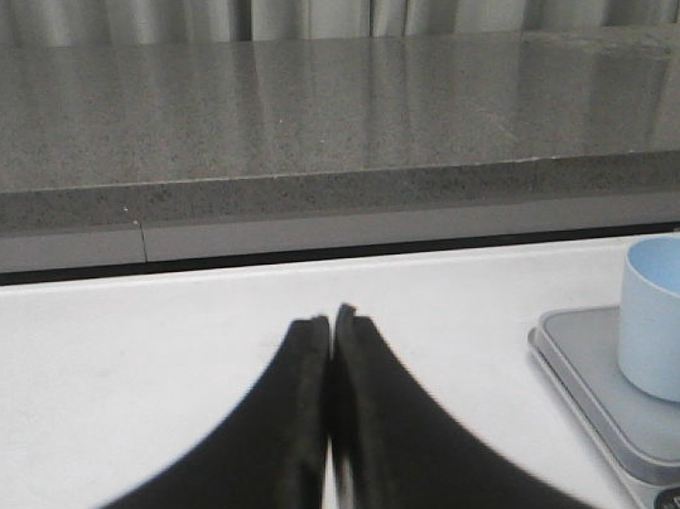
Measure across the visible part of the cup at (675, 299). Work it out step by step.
Real size: about 10.0 cm
Endpoints: (675, 237), (675, 401)
Size in pixels = 401 - 237 = 164 px
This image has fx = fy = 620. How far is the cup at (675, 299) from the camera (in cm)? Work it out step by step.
Distance from the camera = focal length * real size / size in pixels = 620 * 10.0 / 164 = 37.8 cm
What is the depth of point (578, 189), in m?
0.613
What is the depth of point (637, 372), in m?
0.386
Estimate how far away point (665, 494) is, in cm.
34.4
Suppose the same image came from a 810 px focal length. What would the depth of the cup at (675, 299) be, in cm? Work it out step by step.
Distance from the camera = focal length * real size / size in pixels = 810 * 10.0 / 164 = 49.4 cm
